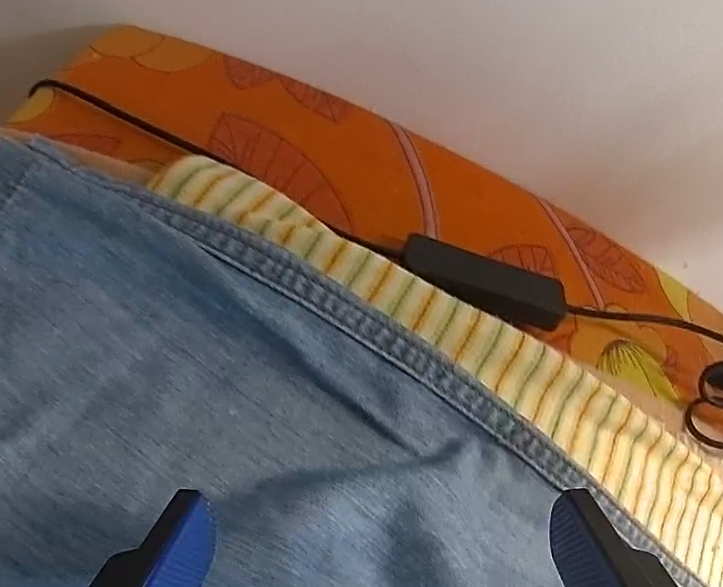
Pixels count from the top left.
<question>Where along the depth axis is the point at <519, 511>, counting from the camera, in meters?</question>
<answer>about 0.184 meters</answer>
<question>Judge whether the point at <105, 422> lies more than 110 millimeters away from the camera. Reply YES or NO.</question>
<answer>YES</answer>
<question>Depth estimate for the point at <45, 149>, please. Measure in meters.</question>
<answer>about 0.200 meters</answer>
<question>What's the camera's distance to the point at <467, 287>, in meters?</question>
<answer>about 0.226 meters</answer>
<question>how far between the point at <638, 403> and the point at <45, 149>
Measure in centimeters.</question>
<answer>about 28.1 centimeters</answer>
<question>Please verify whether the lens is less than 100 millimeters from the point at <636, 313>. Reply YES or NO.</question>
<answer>NO</answer>
